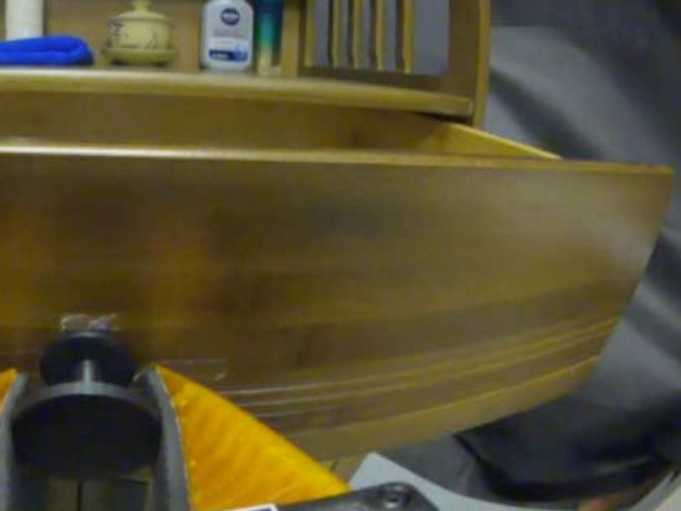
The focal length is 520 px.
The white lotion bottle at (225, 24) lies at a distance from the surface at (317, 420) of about 53.7 centimeters.
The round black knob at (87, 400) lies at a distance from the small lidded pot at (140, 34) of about 50.4 centimeters.
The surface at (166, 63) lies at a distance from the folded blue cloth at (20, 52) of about 17.5 centimeters.
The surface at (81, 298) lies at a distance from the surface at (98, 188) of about 3.6 centimeters.
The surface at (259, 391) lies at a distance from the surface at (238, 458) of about 6.3 centimeters.
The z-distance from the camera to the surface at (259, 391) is 16.7 centimeters.
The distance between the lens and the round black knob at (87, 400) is 10.2 centimeters.
